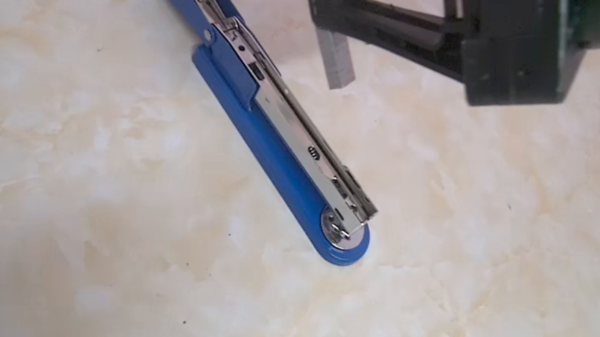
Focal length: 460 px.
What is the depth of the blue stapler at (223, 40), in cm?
27.7
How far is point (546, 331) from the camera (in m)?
0.322
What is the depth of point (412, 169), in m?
0.323
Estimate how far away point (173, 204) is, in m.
0.247
